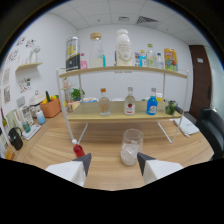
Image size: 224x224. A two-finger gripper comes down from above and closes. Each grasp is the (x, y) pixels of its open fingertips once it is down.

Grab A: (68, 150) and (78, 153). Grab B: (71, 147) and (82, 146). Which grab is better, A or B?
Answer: B

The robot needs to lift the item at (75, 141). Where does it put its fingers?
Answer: [[72, 146], [81, 147]]

